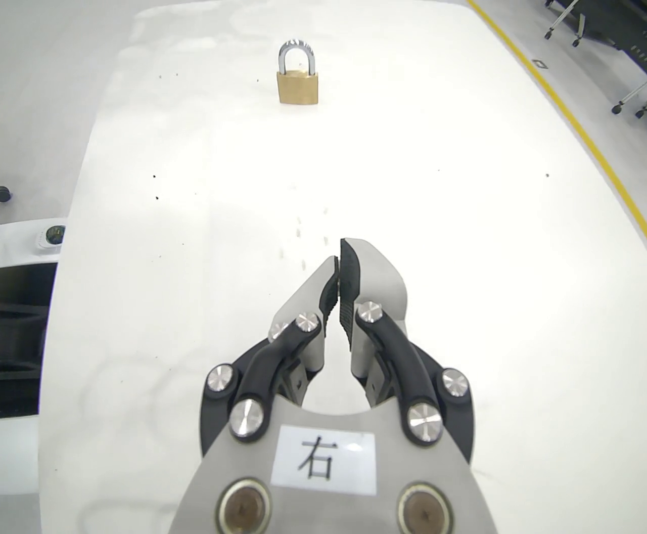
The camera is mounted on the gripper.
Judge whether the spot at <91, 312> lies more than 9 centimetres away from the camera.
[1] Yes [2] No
1
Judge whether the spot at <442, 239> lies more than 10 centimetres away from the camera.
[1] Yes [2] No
1
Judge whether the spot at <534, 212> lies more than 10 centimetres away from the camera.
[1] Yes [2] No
1
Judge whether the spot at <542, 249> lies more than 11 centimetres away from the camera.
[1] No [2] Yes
2
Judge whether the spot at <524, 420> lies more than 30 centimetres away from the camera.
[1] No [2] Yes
1
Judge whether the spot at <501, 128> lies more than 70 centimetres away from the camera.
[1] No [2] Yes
1
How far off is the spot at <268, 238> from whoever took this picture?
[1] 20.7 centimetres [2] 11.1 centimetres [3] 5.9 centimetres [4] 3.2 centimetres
1
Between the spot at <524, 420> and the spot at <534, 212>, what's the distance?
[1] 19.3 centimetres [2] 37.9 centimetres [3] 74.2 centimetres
1
